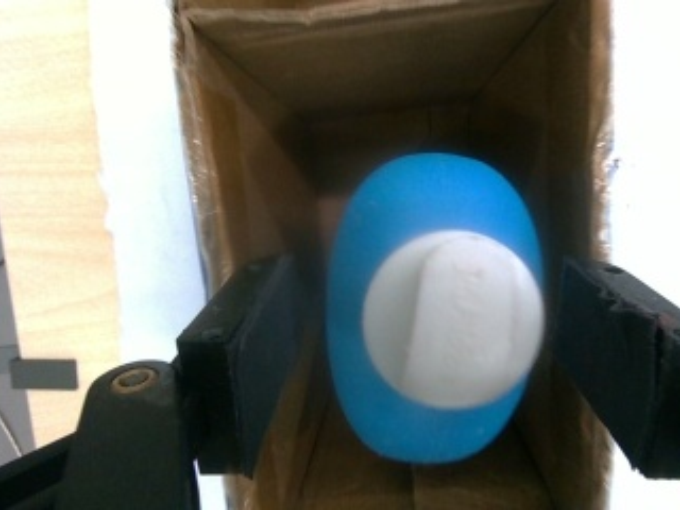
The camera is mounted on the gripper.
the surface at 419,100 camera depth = 23.0cm
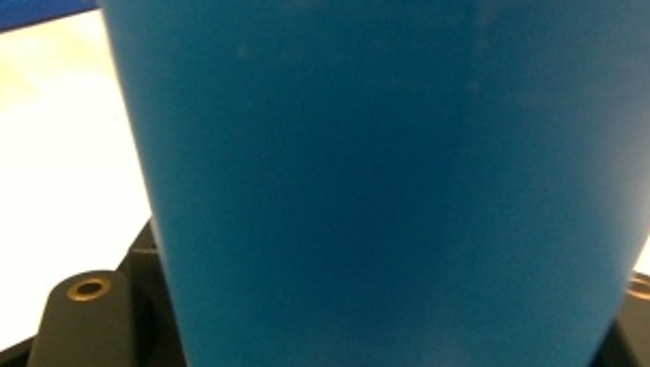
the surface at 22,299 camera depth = 15.2cm
